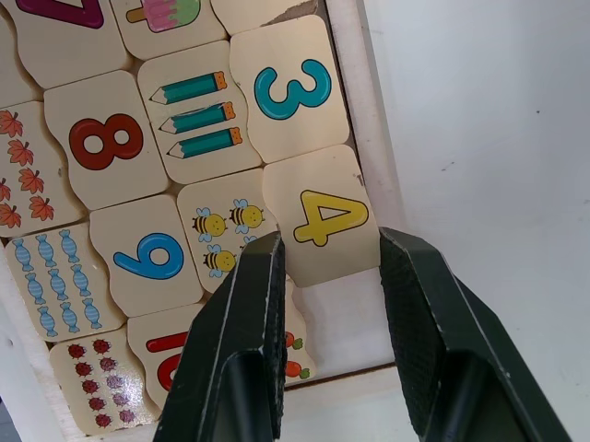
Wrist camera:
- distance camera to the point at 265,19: 0.10 metres
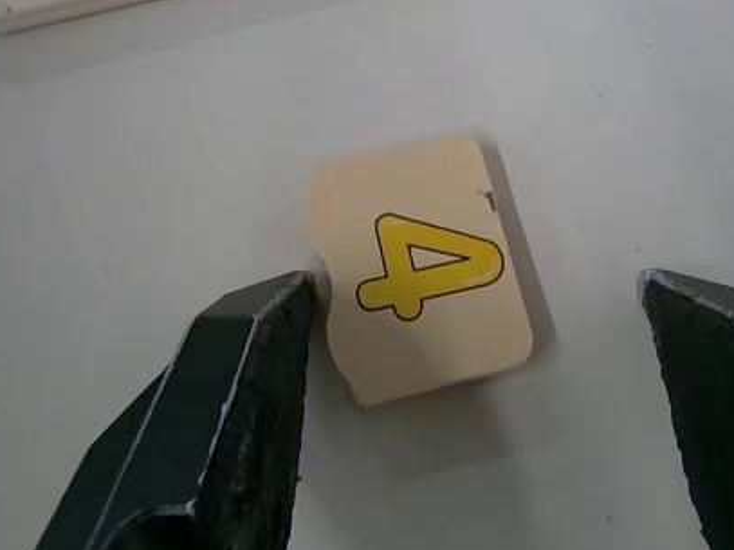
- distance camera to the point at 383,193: 0.11 metres
